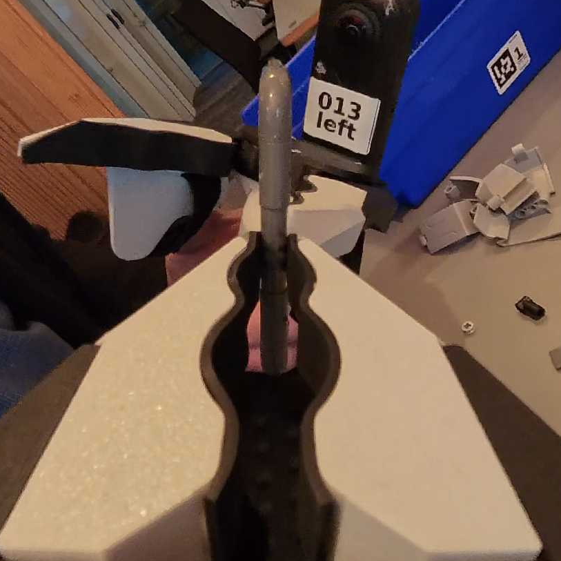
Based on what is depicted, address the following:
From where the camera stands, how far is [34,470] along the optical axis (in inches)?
2.80

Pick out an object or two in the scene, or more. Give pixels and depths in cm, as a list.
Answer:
- thin grey rod (273, 159): 12.9 cm
- blue bin (506, 16): 43.3 cm

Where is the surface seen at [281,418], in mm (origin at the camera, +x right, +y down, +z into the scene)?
(1, 90, 360)

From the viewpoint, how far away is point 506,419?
0.081 meters

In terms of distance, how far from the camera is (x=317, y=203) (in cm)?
18.9

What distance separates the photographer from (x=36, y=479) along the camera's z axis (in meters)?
0.070

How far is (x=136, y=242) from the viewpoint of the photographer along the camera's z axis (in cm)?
23.9

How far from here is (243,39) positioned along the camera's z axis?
2401 mm

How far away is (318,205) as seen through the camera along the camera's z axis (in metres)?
0.189

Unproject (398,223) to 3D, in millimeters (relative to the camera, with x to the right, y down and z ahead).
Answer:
(97, -46, 459)

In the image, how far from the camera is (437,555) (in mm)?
63
